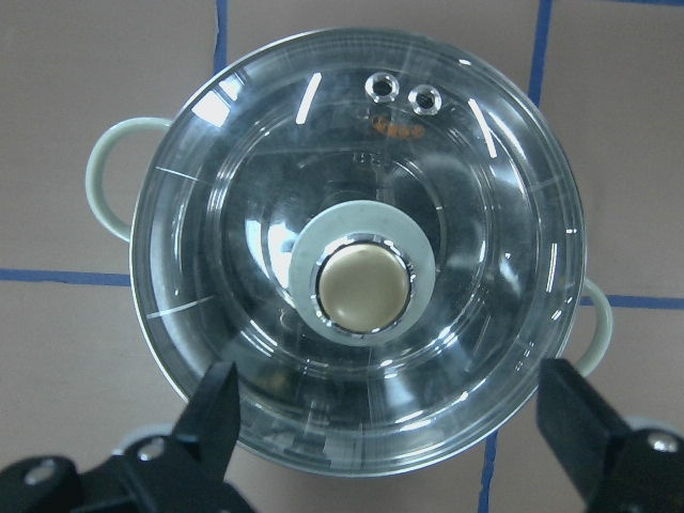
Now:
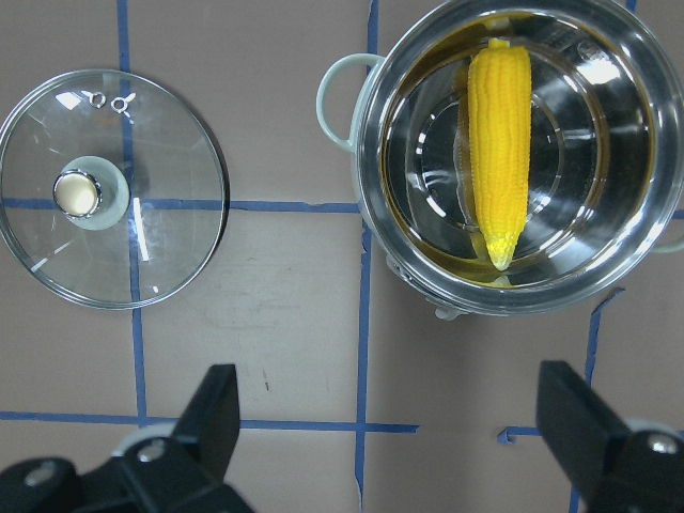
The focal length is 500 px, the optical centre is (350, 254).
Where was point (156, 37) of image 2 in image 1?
out of view
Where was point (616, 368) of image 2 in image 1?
[527, 485]
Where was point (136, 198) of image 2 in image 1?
out of view
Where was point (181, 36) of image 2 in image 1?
out of view
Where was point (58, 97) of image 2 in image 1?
out of view
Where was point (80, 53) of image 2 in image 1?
out of view
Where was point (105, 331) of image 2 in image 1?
out of view
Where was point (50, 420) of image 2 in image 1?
out of view
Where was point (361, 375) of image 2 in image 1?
hidden
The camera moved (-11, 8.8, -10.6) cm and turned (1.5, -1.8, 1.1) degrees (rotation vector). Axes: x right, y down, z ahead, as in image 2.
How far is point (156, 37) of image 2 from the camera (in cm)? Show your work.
Same point in image 1: out of view, so can't triangulate
Estimated depth: about 47.8 cm
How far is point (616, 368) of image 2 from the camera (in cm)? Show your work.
Same point in image 1: (527, 485)
Lens distortion: small
Without the rotation = (527, 485) rotated by (-1.5, 1.8, -1.1) degrees = (552, 500)
Disparity in y = 500 - 368 = 132 px
Pixels from centre = 500 - 254 = 246 px
Depth = (focal length * move down - pixels from centre * move ahead) / disparity = (500 * 8.8 - 246 * (-10.6)) / 132 = (4400 - (-2607.6)) / 132 = 7007.6 / 132 = 53.1 cm
